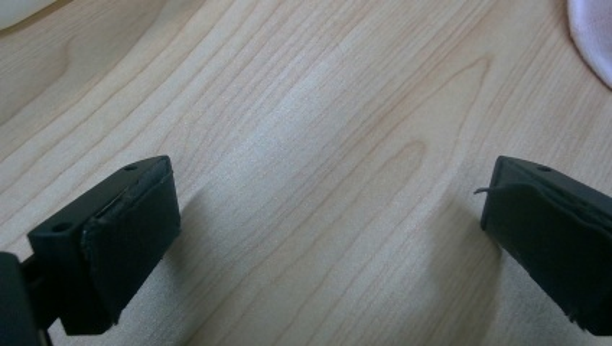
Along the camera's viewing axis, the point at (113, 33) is 12.5 cm out.
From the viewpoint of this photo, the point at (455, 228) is 9.5 cm away.
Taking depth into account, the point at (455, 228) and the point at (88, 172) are 11.8 cm apart.
